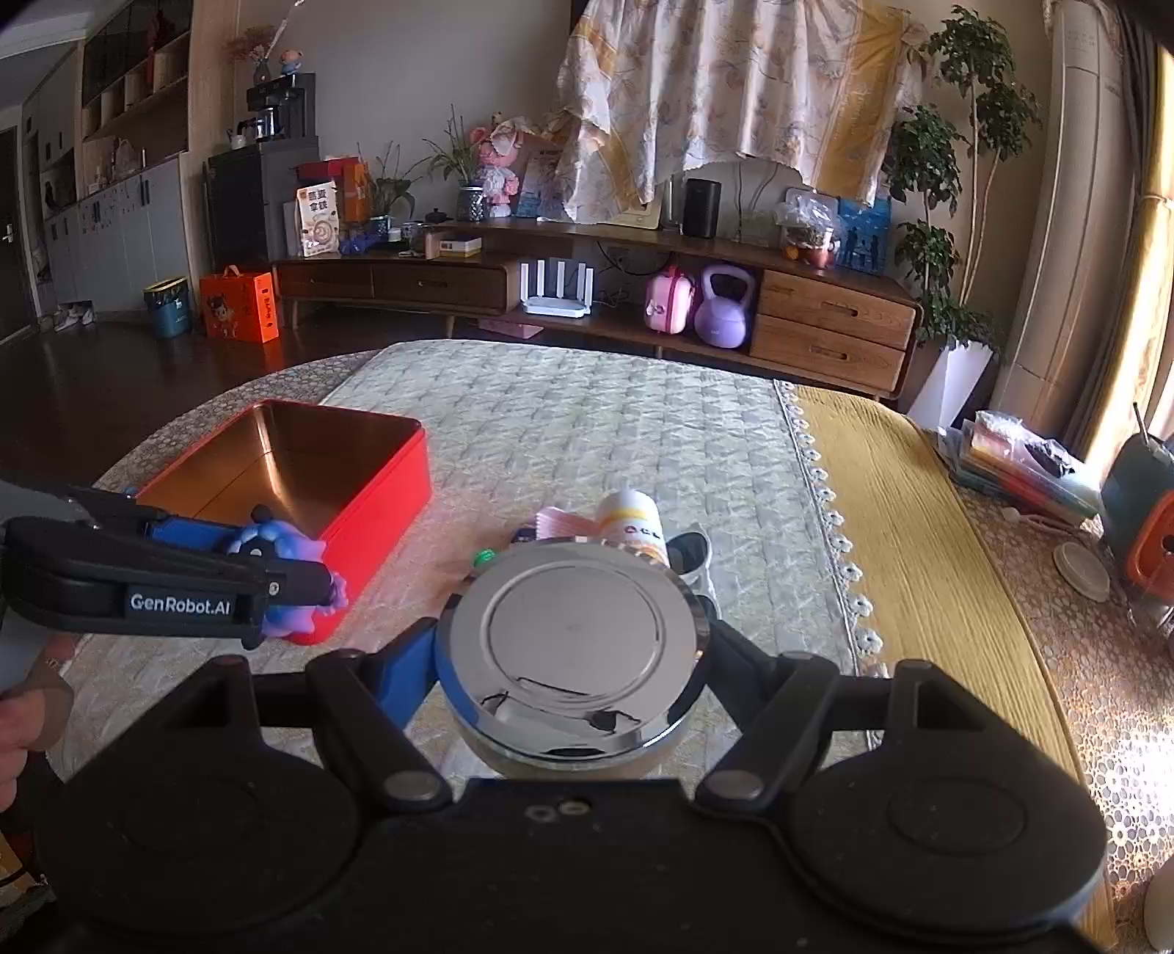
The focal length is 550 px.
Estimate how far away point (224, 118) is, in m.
1.867
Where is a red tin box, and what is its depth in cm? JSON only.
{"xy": [344, 475], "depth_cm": 43.5}
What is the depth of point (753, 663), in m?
0.101
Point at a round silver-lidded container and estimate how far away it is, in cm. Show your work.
Position in the image: (569, 647)
Opposite edges: (436, 657), (702, 657)
Size in the image = 702 - 436 = 266 px
Actual size ~ 5.5 cm
Depth = focal length * actual size / size in the image = 550 * 5.5 / 266 = 11.4 cm
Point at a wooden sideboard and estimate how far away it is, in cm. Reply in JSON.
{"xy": [829, 326], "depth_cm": 148.3}
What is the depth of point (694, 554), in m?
0.358
